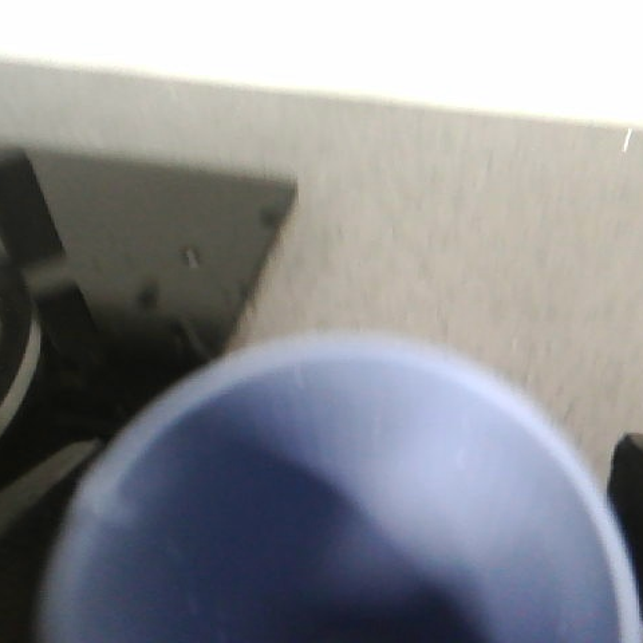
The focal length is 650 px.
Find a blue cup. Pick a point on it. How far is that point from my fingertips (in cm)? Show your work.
Where the fingertips would meet: pixel (369, 485), depth: about 11.7 cm
Blue cup: pixel (335, 489), depth: about 12.3 cm
Ahead = object depth - fingertip depth = 12.3 - 11.7 = 0.6 cm
Right of the fingertips: about -0.6 cm
Down from the fingertips: about 0.2 cm
Total distance = sqrt(ahead^2 + right^2 + down^2) = sqrt(0.6^2 + (-0.6)^2 + 0.2^2) = 0.9 cm
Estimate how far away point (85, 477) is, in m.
0.102
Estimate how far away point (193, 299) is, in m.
0.281
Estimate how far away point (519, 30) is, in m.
0.383
